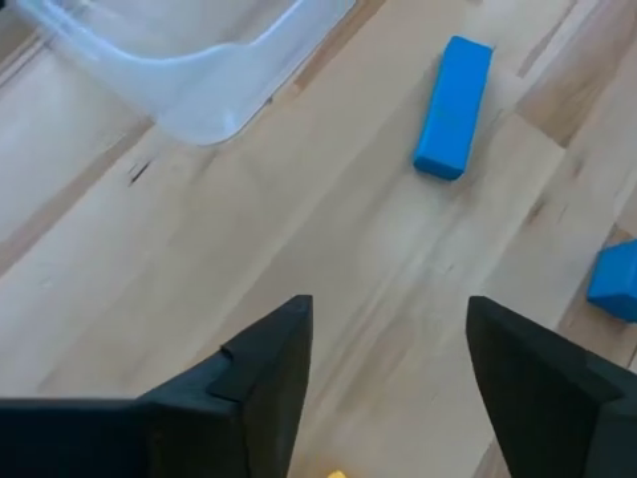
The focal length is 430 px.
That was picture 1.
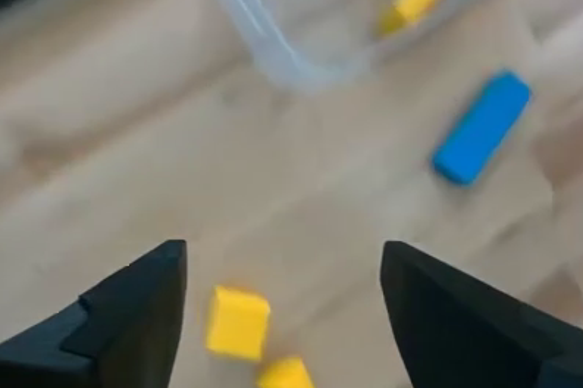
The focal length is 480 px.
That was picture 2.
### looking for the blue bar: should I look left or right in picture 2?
right

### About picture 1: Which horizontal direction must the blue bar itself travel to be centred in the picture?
left

